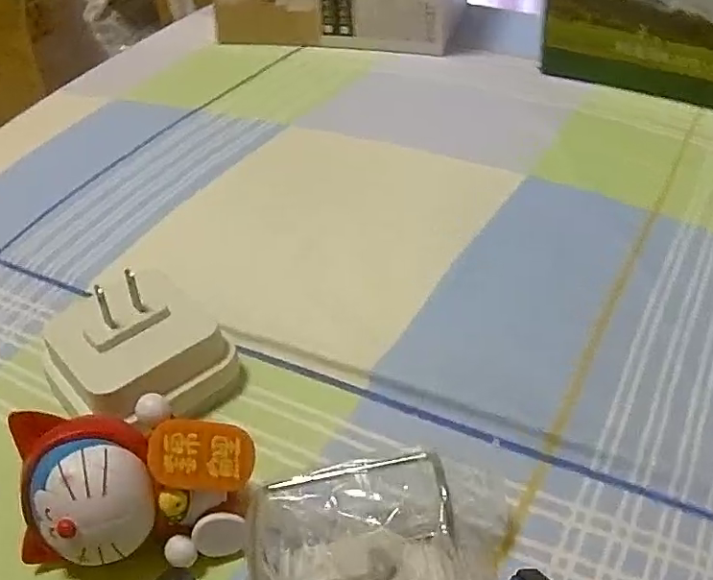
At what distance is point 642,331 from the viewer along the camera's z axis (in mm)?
276

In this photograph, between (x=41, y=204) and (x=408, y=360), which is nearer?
(x=408, y=360)

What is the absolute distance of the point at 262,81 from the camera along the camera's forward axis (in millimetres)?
483

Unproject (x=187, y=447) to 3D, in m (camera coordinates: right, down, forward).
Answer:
(-0.047, 0.043, 0.194)

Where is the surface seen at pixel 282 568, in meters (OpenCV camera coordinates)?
(-0.015, 0.056, 0.138)

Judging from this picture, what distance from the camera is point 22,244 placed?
0.35 metres

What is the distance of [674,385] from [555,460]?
0.06 meters

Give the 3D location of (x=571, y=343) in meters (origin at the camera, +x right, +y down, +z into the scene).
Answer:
(0.084, 0.019, 0.272)

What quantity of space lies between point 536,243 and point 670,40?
0.724 ft

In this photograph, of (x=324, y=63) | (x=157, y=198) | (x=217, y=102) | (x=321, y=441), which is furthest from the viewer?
(x=324, y=63)

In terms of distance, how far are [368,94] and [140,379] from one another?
0.929 ft

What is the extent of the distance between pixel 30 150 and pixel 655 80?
1.366ft

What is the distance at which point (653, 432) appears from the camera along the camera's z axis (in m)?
0.24

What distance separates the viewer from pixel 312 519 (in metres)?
0.15

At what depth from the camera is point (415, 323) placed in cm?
28.5

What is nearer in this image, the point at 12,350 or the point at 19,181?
the point at 12,350

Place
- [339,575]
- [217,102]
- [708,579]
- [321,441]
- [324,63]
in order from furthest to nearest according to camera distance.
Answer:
[324,63]
[217,102]
[321,441]
[708,579]
[339,575]

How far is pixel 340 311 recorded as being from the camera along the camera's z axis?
0.960ft

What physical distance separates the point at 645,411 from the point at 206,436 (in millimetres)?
154

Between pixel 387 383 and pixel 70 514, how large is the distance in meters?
0.12

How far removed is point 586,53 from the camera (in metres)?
0.46

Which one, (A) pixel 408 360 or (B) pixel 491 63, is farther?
(B) pixel 491 63

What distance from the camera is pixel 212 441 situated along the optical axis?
197mm
